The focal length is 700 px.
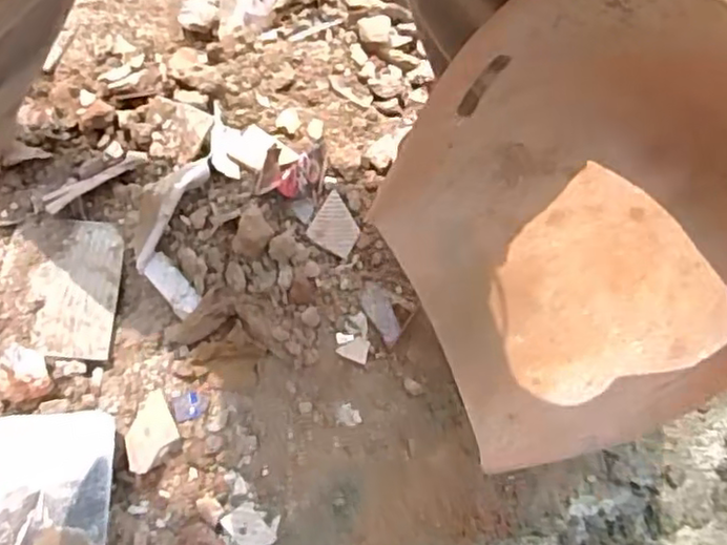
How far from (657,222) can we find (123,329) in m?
0.662

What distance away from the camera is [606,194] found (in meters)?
0.758

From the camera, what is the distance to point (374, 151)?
3.283 ft

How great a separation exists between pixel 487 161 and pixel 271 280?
0.311 meters

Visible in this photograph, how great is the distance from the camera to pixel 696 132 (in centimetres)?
73.9

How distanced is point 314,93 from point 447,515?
2.006 ft

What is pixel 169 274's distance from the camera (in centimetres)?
93.1

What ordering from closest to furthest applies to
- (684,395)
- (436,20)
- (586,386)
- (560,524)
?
(684,395)
(586,386)
(436,20)
(560,524)

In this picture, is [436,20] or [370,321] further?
[370,321]

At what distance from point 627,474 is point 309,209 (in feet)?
1.752

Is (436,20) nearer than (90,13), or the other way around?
(436,20)

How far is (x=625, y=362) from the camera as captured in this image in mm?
667

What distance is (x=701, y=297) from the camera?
2.134ft

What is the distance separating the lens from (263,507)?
85.9cm

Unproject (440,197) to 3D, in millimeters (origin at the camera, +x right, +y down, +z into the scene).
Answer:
(89, -88, 843)

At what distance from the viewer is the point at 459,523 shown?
89.2cm

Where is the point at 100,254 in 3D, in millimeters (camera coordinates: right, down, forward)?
(-366, -25, 943)

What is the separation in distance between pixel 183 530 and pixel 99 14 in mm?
741

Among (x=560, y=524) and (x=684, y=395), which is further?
(x=560, y=524)

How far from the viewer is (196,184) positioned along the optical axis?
3.050ft

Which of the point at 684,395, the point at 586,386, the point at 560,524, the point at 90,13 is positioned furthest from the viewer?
the point at 90,13

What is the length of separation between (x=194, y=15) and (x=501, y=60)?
51.7 cm

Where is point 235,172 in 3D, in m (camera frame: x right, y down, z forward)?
(-0.172, -0.134, 0.927)
